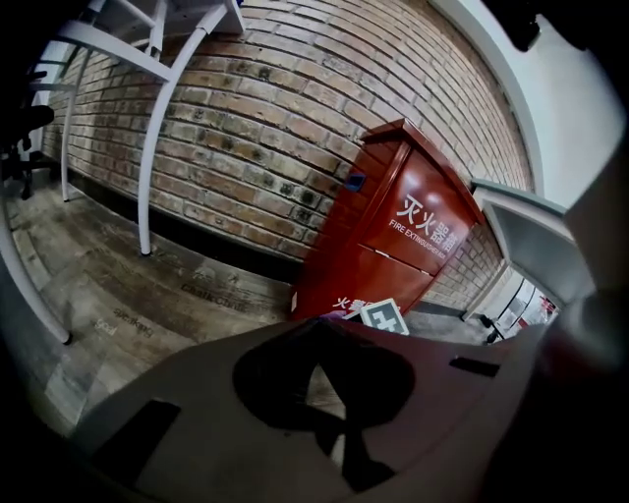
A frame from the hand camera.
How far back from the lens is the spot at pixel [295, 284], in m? 0.503 m or so.
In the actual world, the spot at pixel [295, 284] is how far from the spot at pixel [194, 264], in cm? Around 34.6 cm.
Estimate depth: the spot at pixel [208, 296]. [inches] Estimated at 13.7 in.
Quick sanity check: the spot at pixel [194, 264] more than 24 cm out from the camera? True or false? true
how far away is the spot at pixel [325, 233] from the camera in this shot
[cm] About 38.4 cm from the camera.
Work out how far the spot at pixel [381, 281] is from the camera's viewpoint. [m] It's about 0.317 m away.
